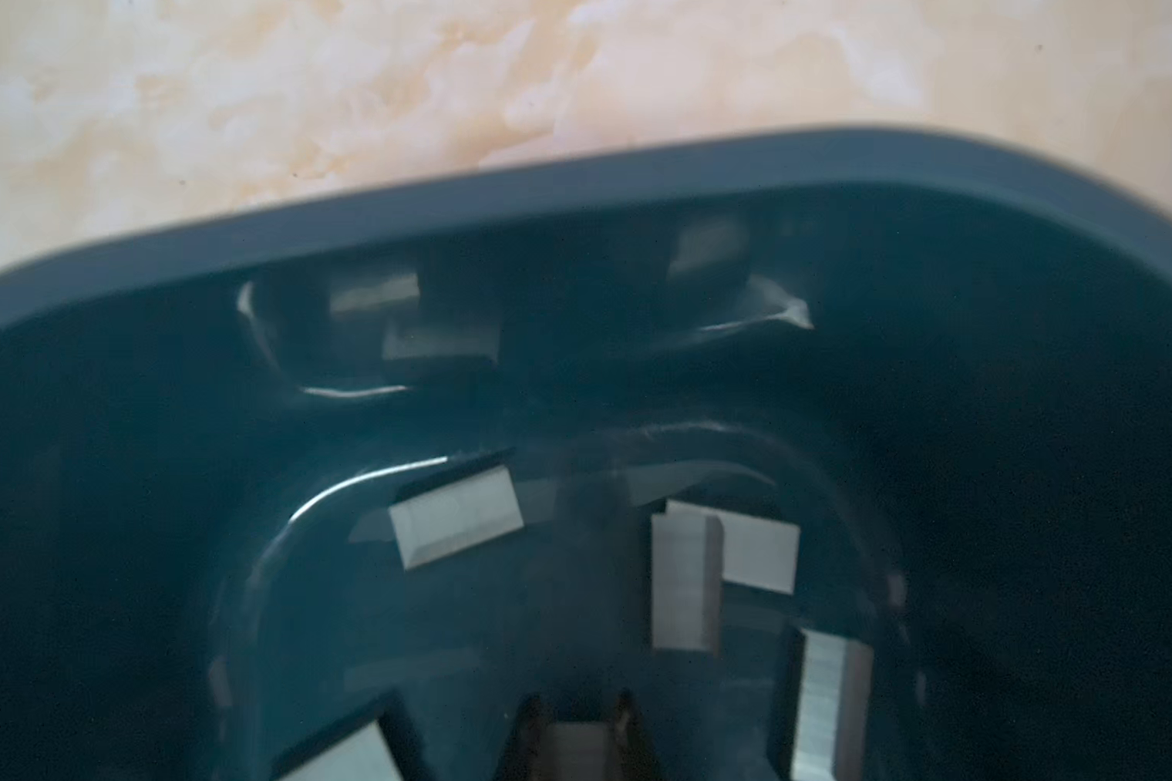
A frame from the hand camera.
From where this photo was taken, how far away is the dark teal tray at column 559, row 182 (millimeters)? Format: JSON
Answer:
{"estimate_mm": 50}
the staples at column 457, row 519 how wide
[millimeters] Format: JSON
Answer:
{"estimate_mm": 13}
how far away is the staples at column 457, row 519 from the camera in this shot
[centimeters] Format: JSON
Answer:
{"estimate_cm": 10.7}
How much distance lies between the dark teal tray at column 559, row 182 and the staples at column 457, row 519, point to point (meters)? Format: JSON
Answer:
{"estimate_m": 0.073}
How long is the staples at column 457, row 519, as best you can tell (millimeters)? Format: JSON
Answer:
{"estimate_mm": 26}
